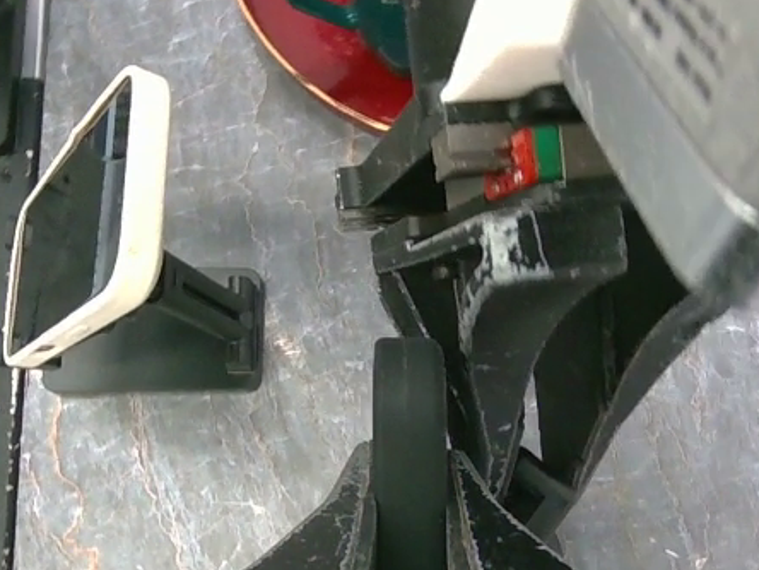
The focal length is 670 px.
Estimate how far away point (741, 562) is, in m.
0.38
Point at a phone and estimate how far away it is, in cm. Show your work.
Pixel: (89, 230)
Endpoints: (77, 342), (104, 91)
Span in pixels = sqrt((104 - 77)^2 + (342 - 91)^2) = 252 px
Actual span ≈ 8.5 cm
Distance = focal length * actual span / span in pixels = 670 * 8.5 / 252 = 22.6 cm
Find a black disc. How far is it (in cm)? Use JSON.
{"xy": [407, 375], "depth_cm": 11.1}
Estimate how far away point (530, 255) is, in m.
0.10
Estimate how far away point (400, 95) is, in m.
0.41
